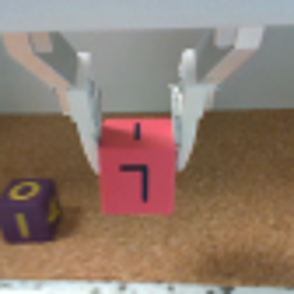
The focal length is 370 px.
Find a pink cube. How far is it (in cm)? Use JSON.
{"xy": [141, 180], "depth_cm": 17.4}
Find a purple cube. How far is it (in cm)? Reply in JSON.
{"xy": [29, 208], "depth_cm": 24.8}
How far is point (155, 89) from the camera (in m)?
0.475
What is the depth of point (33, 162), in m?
0.374
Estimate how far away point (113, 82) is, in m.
0.475
